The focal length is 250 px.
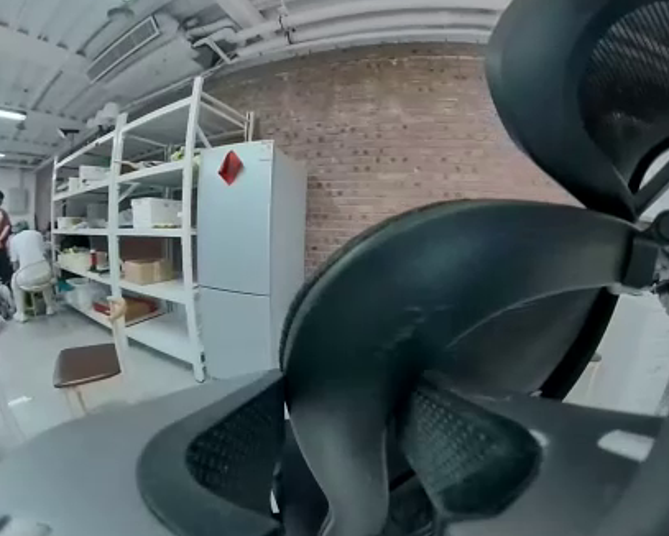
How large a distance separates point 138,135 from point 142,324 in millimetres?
1715

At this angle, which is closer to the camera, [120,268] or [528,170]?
[528,170]

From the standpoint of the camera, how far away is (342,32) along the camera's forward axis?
136.0 cm

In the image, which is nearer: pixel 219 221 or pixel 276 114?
pixel 219 221

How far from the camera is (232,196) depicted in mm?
1324

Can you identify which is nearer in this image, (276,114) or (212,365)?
(212,365)

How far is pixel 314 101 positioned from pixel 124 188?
1.848 metres

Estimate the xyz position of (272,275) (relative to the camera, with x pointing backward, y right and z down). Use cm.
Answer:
(-139.6, -35.6, 4.4)

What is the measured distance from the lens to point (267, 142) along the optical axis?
1222 mm

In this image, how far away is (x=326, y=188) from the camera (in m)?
1.801

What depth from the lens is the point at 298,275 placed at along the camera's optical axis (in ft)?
5.838

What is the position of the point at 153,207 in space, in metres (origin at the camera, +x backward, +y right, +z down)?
(-1.540, -1.301, -0.412)

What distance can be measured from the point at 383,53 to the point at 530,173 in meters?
1.426

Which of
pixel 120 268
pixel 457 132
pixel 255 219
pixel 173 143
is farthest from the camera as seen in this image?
pixel 173 143

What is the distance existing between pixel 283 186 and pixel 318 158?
1.758ft

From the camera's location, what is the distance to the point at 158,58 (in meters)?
1.560

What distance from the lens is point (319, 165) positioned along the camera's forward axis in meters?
1.790

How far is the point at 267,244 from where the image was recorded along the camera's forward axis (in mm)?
1329

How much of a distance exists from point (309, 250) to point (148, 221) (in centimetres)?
122.2

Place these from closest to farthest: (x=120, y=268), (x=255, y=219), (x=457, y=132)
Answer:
1. (x=255, y=219)
2. (x=457, y=132)
3. (x=120, y=268)

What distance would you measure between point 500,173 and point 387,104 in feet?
3.130

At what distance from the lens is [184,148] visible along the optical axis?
4.324 ft

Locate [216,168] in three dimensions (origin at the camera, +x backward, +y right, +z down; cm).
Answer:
(-131.9, -69.9, -57.5)
